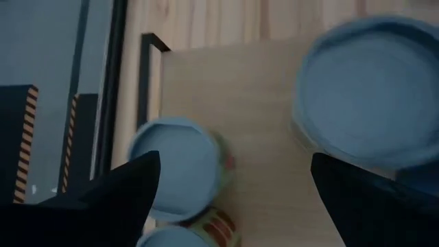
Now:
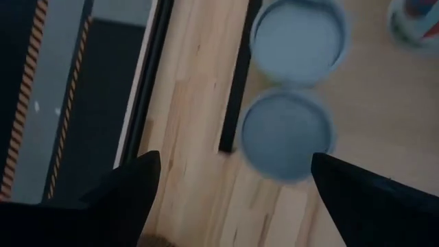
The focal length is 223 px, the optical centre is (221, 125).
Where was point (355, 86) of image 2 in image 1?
[272, 181]
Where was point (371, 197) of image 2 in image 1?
on the gripper
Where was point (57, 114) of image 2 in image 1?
[54, 192]
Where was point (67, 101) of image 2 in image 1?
[63, 178]
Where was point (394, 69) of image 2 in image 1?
[306, 156]
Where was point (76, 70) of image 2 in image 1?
[68, 146]
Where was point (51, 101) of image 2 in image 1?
[47, 181]
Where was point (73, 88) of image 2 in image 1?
[67, 165]
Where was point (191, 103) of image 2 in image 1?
hidden
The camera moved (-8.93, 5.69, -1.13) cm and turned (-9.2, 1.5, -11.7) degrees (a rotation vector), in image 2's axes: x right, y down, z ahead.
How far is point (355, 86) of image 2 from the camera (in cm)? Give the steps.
Same point in image 1: (272, 181)
Lens distortion: small
Without the rotation = (272, 181) rotated by (9.2, -1.5, 11.7) degrees = (256, 152)
Parallax in x = 256 - 355 = -99 px
Pixels from centre = 256 - 221 = 35 px
Depth = (focal length · move right - pixels from centre · move ahead) / parallax = (223 · (-8.93) - 35 · (-1.13)) / (-99) = (-1991.39 - (-39.55)) / (-99) = -1951.84 / (-99) = 19.7 cm
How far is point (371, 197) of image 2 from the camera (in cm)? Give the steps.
Same point in image 1: it moves with the camera, so can't triangulate
Depth ≈ 7.2 cm
